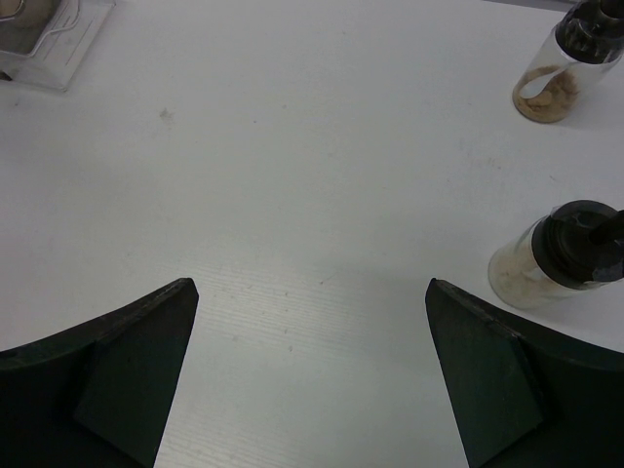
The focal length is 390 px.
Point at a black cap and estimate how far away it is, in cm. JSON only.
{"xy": [568, 257], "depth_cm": 26.0}
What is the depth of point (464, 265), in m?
0.37
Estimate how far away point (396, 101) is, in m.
0.44
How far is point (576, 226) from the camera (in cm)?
26.2
